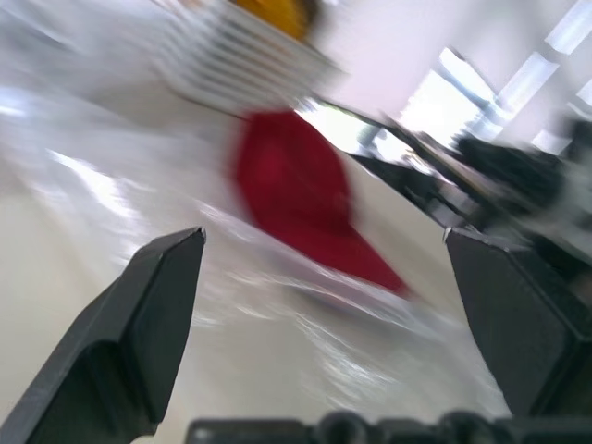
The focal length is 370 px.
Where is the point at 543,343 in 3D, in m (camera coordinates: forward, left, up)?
(0.064, -0.044, -0.022)

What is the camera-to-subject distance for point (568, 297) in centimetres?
6.5

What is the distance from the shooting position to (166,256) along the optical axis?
0.247ft

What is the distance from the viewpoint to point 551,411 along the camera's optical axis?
6.3 cm

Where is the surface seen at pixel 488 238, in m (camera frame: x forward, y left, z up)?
(0.088, -0.047, -0.004)

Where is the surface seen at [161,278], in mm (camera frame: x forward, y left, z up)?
(71, 26, -11)

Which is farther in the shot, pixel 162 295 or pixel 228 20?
pixel 228 20

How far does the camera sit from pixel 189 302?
0.295ft

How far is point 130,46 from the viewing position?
26.6 centimetres

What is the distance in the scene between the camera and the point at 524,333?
69 millimetres

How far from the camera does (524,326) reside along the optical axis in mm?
69

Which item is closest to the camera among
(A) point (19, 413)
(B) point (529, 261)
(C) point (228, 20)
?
(A) point (19, 413)

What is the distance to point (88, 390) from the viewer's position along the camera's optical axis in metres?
0.058

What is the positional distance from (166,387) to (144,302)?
0.022m

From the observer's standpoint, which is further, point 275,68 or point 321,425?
point 275,68

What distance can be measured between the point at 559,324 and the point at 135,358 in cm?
7.2

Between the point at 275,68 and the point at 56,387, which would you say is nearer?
the point at 56,387

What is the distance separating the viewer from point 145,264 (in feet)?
0.241

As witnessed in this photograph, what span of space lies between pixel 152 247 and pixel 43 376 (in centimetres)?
3.2

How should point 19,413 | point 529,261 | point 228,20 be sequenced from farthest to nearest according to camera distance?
point 228,20 → point 529,261 → point 19,413

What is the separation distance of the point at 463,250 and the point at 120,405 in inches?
3.34

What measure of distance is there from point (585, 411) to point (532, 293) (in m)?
0.020
